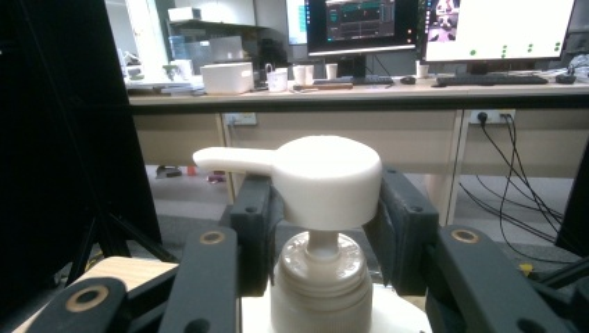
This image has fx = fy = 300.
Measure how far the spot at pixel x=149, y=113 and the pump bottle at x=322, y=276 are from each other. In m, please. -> 1.20 m.
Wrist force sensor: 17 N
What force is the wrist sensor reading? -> 17 N
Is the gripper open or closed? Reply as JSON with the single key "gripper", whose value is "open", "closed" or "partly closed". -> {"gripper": "partly closed"}
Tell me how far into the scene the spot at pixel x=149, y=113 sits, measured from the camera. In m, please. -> 1.13 m.
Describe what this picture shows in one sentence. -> A dark gripper has its fingers on either side of the white top of a pump-style bottle, with an office desk holding monitors, cups and a white box in the background.
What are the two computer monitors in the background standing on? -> The monitors are on a long desk.
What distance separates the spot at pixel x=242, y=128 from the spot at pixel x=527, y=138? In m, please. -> 1.29 m.
